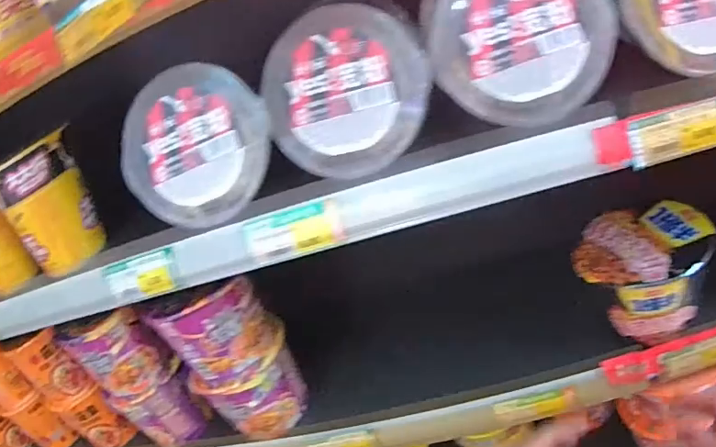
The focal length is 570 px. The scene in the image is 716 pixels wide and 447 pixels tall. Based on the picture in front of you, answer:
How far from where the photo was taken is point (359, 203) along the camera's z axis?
453mm

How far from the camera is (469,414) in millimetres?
581

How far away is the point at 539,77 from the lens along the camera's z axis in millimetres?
425

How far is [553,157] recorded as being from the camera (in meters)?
0.410

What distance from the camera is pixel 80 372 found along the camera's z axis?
2.128 feet

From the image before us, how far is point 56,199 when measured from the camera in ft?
1.707

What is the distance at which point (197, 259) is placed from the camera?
0.488 metres

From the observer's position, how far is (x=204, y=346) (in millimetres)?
561
